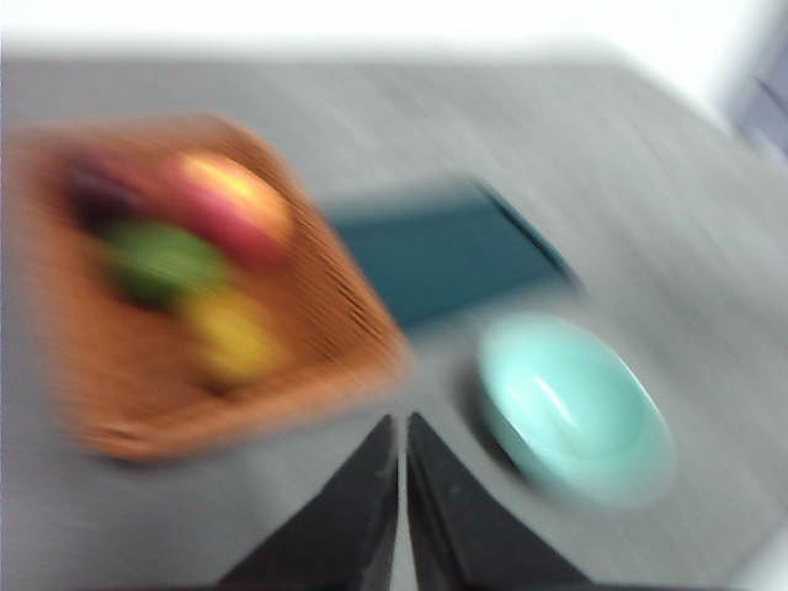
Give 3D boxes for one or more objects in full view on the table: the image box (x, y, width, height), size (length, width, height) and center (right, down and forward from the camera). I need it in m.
1. brown basket: [6, 116, 399, 344], [0.309, 0.203, 0.068], [-0.152, -0.017, 0.419] m

